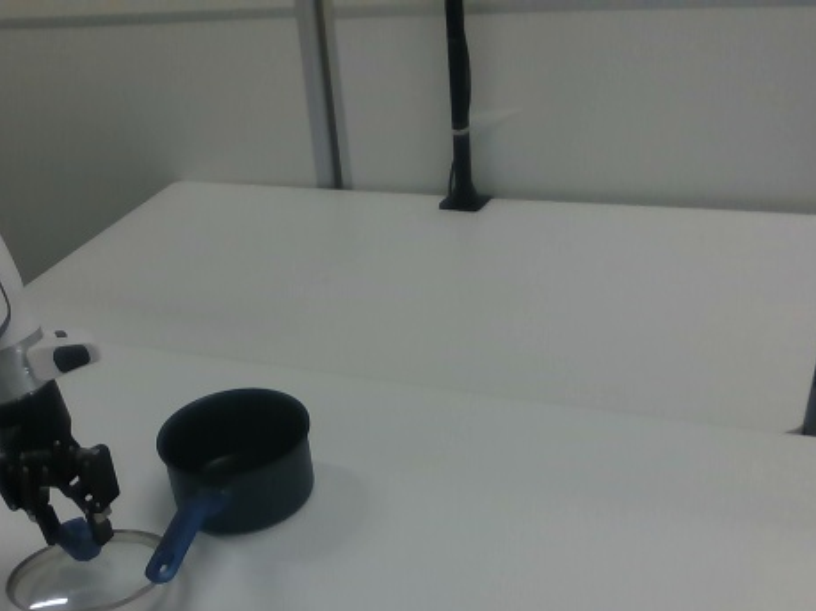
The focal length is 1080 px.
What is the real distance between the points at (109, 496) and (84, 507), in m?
0.028
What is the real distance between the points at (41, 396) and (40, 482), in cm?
10.1
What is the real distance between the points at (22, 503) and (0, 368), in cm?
18.1
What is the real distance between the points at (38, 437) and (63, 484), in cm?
5.6
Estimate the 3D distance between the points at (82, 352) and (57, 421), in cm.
7.2
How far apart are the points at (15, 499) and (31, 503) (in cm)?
2.0
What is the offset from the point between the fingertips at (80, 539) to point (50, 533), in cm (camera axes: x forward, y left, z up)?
0.5, 3.2, 0.5
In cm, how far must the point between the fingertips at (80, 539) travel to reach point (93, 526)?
4.3
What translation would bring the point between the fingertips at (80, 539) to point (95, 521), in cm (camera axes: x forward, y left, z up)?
-3.4, -2.1, 2.1
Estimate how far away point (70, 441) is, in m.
1.037
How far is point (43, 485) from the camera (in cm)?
106.4
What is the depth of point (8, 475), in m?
1.088
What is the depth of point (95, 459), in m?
1.021
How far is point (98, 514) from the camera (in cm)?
105.8
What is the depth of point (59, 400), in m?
1.032
